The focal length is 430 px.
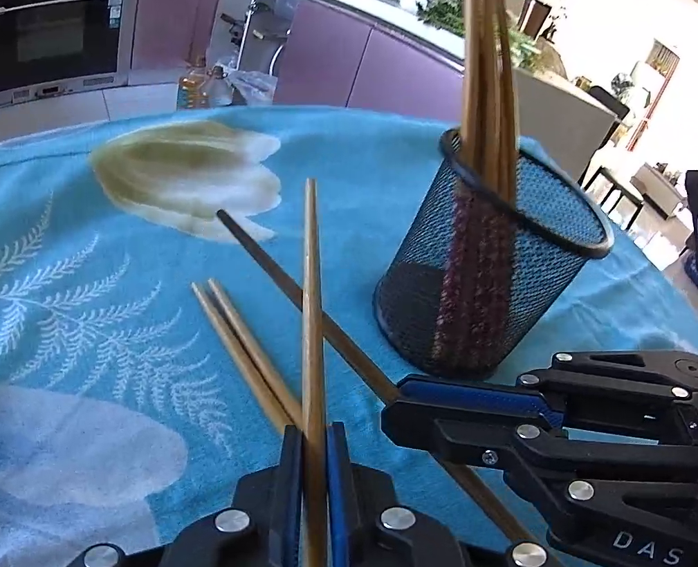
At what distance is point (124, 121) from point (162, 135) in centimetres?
3.5

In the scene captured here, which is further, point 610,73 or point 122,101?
point 610,73

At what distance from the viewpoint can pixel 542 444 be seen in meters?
0.104

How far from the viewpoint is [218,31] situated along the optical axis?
1.733 m

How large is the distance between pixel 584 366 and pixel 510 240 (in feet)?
0.187

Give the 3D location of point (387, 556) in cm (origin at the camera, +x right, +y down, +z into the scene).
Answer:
(0.8, 5.1, 6.8)

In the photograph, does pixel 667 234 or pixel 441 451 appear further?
pixel 667 234

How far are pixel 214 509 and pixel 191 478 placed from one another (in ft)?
0.046

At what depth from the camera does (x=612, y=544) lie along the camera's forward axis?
76 mm

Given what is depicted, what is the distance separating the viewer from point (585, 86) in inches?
80.62

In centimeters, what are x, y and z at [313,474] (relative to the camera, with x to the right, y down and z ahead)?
(-0.9, 5.0, 10.4)

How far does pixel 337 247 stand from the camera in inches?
9.80

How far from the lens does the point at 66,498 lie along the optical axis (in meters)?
0.108

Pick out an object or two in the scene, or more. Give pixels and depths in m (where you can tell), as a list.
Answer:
- light wooden chopstick [310,311]
- oven [51,34]: 1.467 m
- blue flowered cloth [30,366]: 0.135 m

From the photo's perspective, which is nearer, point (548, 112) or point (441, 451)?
point (441, 451)

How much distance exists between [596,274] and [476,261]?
0.815ft

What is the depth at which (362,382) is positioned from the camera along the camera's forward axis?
187mm

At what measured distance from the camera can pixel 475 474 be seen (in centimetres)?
17.0
